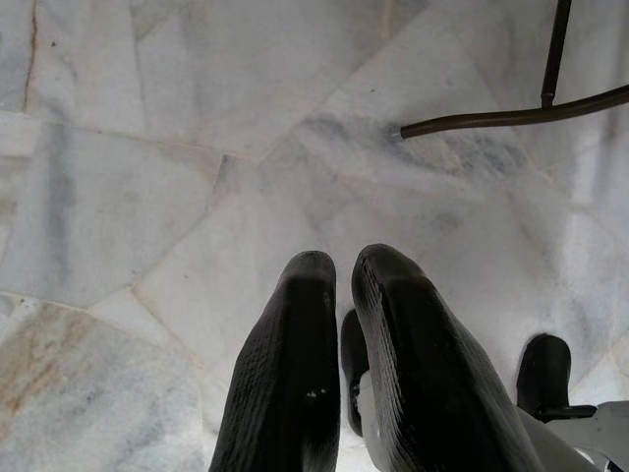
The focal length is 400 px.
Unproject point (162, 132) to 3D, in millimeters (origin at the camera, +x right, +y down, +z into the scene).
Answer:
(-265, -178, 699)

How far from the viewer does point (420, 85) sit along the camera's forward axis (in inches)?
27.51

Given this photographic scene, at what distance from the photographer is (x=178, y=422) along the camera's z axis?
2.074 ft

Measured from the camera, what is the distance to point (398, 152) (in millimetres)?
682

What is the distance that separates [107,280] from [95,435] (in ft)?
0.797

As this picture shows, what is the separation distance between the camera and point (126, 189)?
0.685 m

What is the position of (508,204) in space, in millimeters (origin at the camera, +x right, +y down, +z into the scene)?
(325, -51, 668)

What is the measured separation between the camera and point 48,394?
64.1cm

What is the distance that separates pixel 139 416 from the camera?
634mm

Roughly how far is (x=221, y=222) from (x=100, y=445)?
1.310 feet

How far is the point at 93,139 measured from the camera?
702mm

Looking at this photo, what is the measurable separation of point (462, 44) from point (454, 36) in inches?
0.80

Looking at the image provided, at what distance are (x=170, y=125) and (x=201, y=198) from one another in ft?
0.474

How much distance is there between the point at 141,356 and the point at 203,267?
17.3 centimetres

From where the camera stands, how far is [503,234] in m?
0.663

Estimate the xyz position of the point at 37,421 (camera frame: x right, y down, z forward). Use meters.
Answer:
(-0.440, 0.297, 0.637)

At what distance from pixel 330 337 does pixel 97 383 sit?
2.305ft

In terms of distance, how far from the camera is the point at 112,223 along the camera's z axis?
2.222 ft
